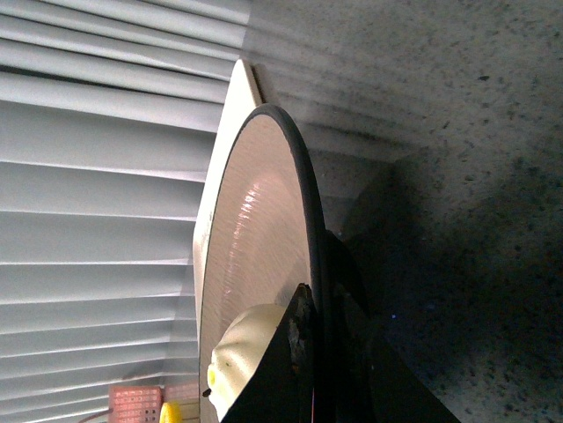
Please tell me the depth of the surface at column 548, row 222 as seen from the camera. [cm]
10.3
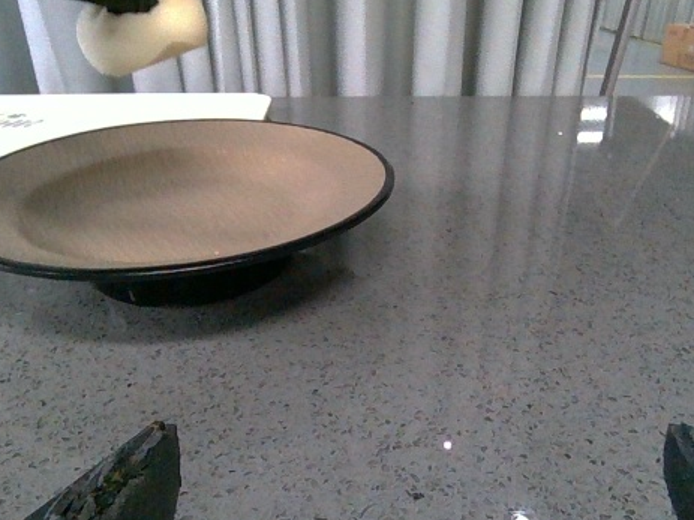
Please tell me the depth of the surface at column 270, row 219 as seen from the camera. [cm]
34.8
